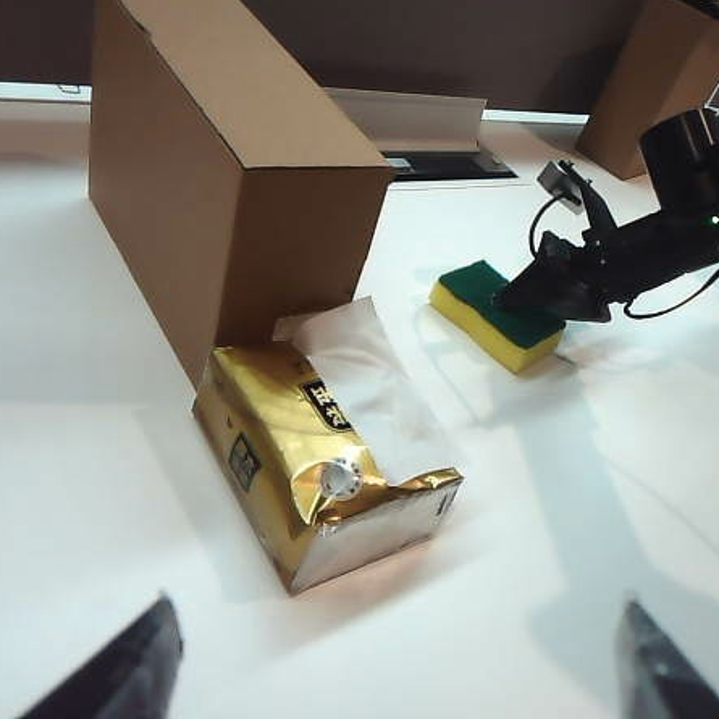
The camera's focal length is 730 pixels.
Prompt: Relative to where the hand is now, is the tissue pack @ (317, 469) left or right?
Response: Left

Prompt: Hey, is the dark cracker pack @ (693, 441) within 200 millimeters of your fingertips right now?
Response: I can't spot any dark cracker pack.

